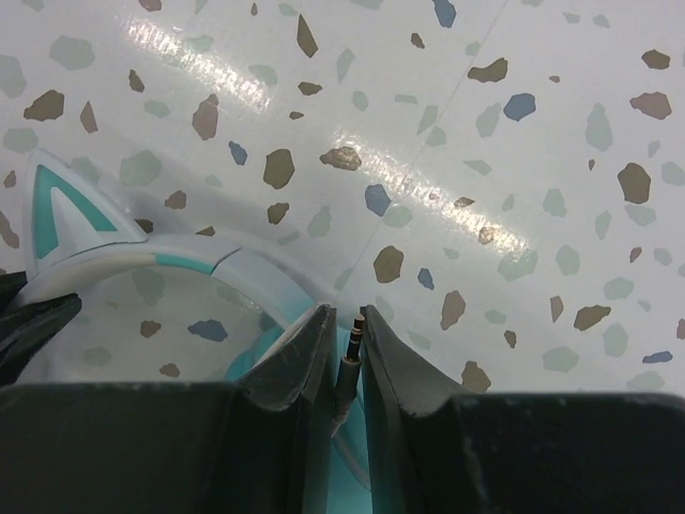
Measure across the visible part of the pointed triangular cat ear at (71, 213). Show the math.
Actual size ≈ 3.6 cm
Edges: (52, 155), (84, 249)
Size in the image = √((84 - 52)² + (249 - 155)²) = 99 px
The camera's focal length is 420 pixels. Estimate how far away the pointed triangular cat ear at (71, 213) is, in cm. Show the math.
Distance = focal length · actual size / size in the image = 420 · 3.6 / 99 = 15.3 cm
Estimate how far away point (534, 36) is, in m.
0.196
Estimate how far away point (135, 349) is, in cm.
21.5
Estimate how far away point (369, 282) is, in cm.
21.3
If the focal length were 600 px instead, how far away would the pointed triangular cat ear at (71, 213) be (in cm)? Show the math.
Distance = focal length · actual size / size in the image = 600 · 3.6 / 99 = 21.8 cm
